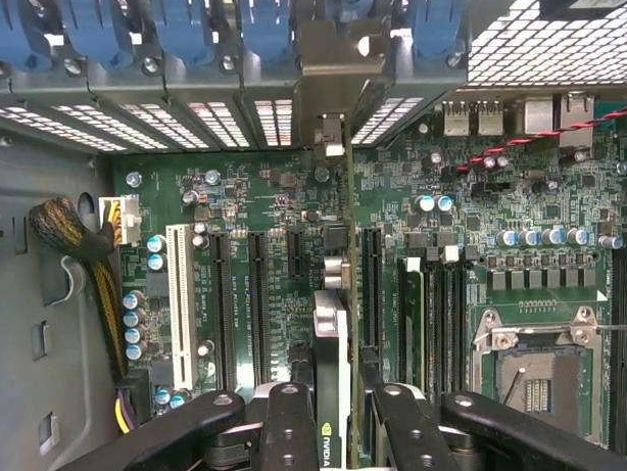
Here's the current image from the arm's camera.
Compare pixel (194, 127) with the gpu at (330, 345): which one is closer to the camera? gpu at (330, 345)
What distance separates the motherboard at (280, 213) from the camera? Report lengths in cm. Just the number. 22
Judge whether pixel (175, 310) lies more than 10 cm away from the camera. yes
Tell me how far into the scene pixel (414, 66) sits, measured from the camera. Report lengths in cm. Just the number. 11
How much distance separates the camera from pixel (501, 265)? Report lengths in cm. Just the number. 23
